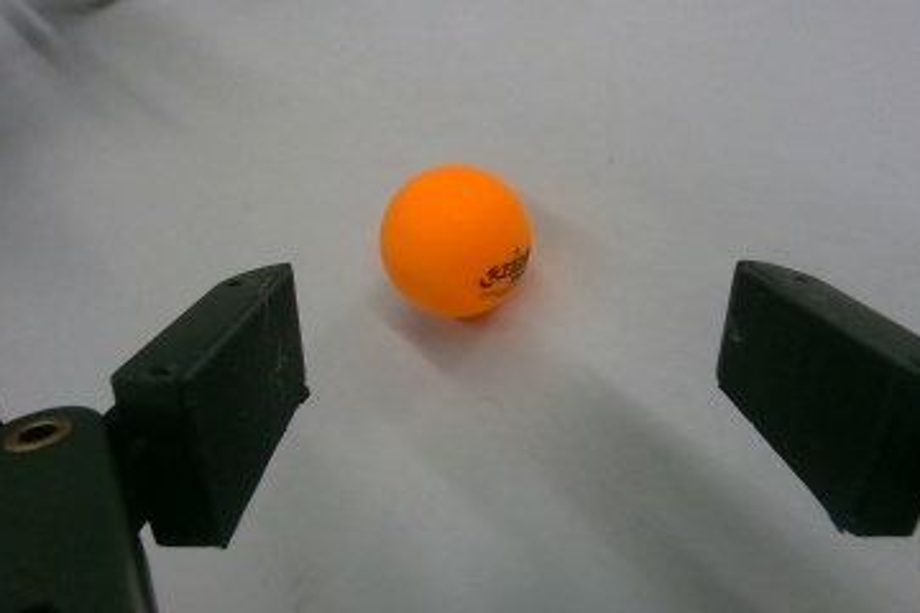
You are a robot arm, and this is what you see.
The width of the orange ball is 3.7 cm.
